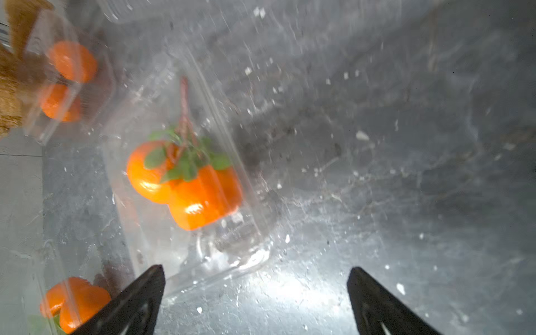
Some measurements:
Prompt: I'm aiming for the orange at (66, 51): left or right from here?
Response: Should be left.

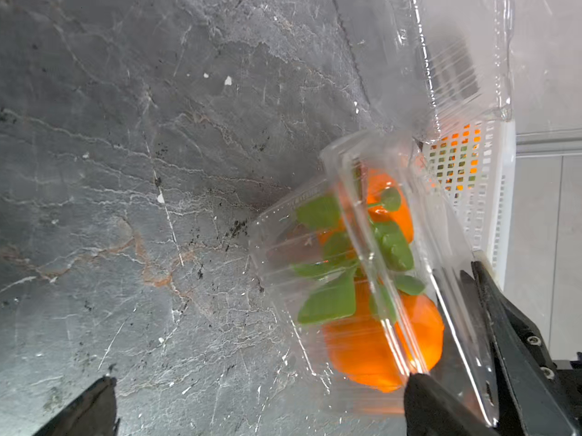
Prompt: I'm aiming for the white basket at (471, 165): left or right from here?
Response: Should be right.

